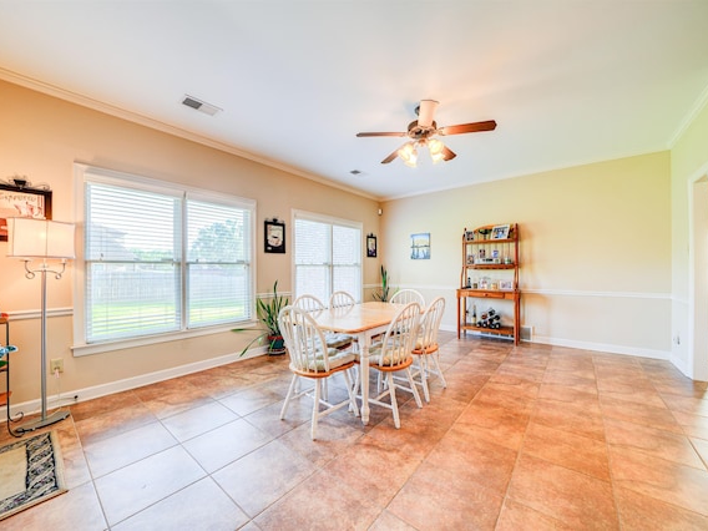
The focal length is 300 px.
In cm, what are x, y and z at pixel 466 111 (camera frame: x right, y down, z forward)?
(112, -153, 296)

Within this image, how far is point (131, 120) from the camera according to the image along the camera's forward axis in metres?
3.07

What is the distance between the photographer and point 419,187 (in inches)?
226

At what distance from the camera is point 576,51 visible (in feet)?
7.07

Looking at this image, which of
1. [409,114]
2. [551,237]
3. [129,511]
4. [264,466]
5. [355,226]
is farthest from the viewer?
[355,226]

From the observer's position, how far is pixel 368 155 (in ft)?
13.5

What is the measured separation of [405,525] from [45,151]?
3.92m

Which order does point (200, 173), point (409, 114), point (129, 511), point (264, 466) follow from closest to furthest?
point (129, 511)
point (264, 466)
point (409, 114)
point (200, 173)

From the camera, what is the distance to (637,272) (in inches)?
161

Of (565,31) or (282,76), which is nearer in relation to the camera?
(565,31)

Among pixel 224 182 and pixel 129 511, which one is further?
pixel 224 182

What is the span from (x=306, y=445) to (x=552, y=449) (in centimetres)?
170

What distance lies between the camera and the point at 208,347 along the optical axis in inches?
144

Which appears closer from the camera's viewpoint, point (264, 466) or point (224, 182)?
point (264, 466)

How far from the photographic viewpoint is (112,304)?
9.74ft

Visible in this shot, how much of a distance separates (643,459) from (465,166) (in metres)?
3.85

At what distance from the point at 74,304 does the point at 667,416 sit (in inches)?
206

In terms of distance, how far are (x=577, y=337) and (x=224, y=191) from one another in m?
5.49

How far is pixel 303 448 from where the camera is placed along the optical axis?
2049mm

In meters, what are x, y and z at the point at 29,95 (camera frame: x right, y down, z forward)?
(-2.79, -1.46, 2.53)

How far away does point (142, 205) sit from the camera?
10.4ft

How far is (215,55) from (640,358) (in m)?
5.86

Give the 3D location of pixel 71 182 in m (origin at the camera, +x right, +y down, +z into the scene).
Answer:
(-2.60, -0.76, 2.72)
